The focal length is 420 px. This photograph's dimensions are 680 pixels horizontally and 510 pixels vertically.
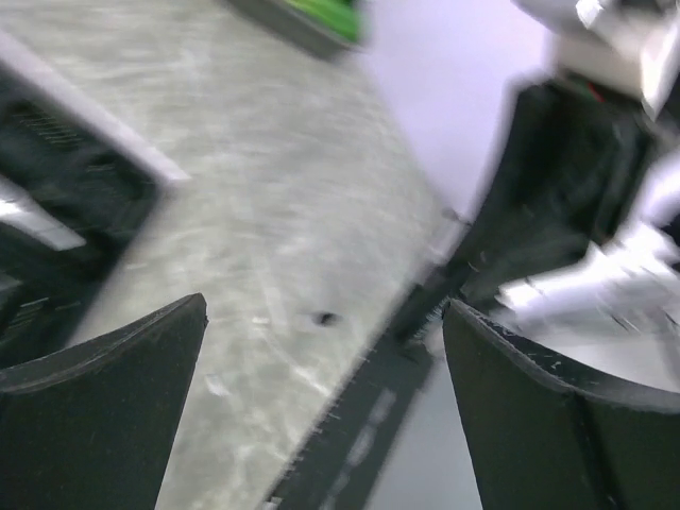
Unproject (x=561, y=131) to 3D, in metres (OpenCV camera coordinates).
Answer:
(0.118, -0.067, 0.218)

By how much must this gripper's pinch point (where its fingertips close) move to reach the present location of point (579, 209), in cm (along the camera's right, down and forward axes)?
(13.2, -4.3, 6.7)

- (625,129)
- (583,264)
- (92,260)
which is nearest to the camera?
(625,129)

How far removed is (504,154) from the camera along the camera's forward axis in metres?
0.238

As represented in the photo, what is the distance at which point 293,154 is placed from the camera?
0.584m

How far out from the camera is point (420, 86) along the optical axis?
2.616 feet

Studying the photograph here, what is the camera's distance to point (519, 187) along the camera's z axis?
0.781 feet

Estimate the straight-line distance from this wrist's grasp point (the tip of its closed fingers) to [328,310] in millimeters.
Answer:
399

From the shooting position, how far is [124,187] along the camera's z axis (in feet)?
1.140

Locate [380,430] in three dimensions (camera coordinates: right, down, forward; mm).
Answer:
(55, 226, 541)

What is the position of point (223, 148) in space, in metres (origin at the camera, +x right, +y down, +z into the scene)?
(-0.138, -0.132, 0.499)

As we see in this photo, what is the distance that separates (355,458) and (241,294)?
24.0 cm

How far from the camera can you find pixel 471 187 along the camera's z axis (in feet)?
2.807

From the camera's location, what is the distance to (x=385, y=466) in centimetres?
52.9

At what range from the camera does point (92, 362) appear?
0.086 m

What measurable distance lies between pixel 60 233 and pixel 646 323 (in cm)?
94.0

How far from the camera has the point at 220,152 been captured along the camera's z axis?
1.616ft

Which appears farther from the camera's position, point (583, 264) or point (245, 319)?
point (245, 319)

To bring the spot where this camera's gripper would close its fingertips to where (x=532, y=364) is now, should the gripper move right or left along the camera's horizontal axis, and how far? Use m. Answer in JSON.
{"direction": "right", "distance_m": 0.047}

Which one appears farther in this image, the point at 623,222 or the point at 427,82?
the point at 427,82

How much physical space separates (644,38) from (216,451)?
426 millimetres

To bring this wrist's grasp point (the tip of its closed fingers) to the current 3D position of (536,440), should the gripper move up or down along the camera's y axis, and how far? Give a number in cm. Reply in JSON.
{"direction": "down", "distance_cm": 1.8}

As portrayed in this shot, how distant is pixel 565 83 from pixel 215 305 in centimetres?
35.6

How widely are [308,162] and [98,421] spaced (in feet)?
1.788

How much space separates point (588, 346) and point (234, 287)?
2.902ft

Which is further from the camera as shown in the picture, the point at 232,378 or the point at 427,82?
the point at 427,82

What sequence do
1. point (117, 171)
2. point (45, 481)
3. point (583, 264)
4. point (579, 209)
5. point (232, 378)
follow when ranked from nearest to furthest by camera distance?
1. point (45, 481)
2. point (579, 209)
3. point (583, 264)
4. point (117, 171)
5. point (232, 378)
